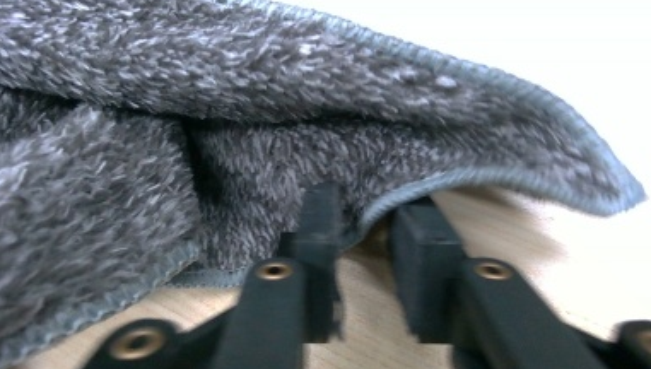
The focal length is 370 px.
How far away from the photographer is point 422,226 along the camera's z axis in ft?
0.252

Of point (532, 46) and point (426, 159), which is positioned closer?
point (426, 159)

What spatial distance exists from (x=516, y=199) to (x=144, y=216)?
10.7 centimetres

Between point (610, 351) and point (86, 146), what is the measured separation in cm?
10.7

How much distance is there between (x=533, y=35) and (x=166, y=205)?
0.145m

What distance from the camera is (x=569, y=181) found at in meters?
0.079

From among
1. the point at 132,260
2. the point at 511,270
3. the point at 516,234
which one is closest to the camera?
the point at 511,270

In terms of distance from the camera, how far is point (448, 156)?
8.7 cm

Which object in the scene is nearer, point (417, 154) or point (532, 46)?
point (417, 154)

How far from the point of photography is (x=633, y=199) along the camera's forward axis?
0.260ft

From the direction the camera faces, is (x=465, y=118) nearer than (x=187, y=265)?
Yes

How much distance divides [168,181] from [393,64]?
62 mm

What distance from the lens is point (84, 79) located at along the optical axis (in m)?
0.089

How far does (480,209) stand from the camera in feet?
0.382

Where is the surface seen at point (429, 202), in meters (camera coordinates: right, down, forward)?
(0.025, 0.004, 0.088)

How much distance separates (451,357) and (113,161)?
0.281 feet

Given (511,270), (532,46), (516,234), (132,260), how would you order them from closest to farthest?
(511,270), (132,260), (516,234), (532,46)

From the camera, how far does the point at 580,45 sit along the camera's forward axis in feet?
0.453

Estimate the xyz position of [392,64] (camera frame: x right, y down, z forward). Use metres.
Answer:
(0.015, -0.027, 0.082)

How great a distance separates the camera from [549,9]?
0.147m

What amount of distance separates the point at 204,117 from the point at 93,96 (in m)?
0.026

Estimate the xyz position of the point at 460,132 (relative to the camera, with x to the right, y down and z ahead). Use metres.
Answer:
(0.031, -0.012, 0.085)

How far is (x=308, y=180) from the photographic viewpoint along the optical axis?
10.0 centimetres
